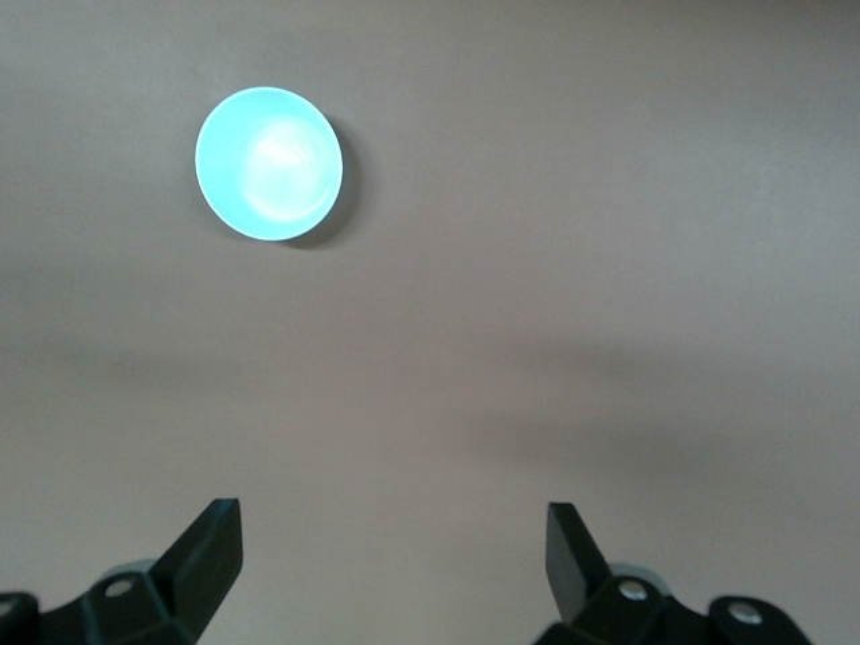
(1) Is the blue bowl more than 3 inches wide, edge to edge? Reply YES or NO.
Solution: YES.
